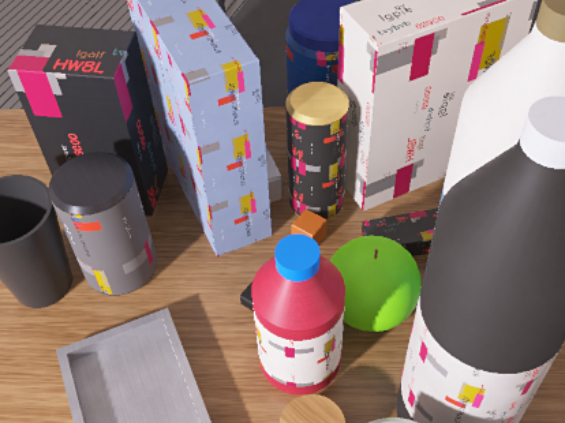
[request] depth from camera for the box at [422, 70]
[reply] about 56.3cm
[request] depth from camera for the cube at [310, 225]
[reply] about 63.4cm
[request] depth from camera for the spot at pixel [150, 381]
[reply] about 56.5cm
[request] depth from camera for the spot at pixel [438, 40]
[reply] about 54.6cm
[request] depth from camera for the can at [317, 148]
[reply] about 58.5cm
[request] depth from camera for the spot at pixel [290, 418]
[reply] about 51.5cm
